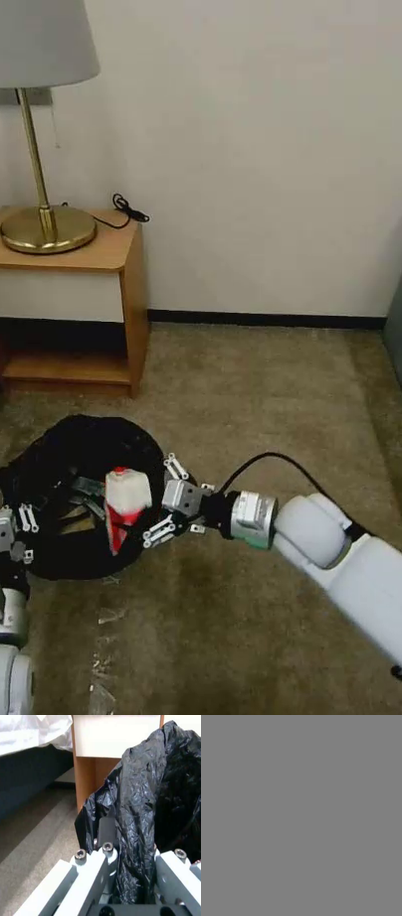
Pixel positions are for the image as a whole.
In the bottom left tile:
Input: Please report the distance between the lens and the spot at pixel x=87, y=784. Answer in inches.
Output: 32.8 in.
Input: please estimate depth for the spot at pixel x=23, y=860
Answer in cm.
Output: 57.7 cm.
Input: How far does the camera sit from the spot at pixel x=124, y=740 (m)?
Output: 0.578 m.
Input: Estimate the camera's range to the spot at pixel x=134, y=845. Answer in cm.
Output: 9.3 cm.
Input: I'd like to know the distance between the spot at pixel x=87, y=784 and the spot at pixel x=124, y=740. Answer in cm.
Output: 32.8 cm.
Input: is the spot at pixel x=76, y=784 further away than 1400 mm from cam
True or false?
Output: False.
